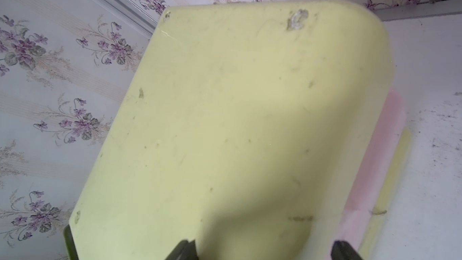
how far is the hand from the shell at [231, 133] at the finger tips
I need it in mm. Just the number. 51
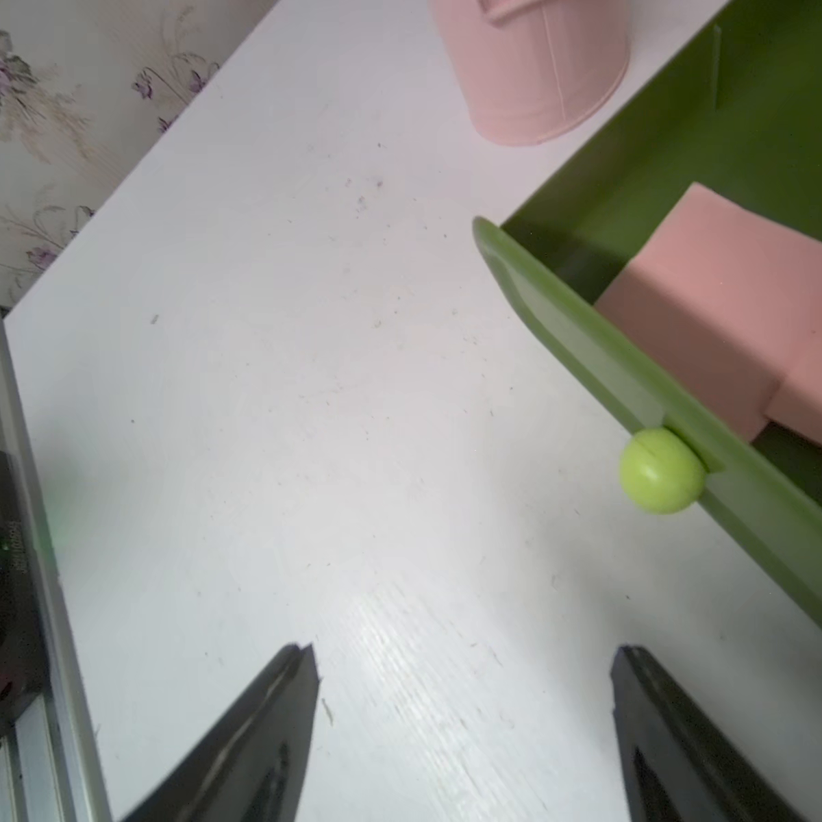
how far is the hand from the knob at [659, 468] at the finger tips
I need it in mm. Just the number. 75
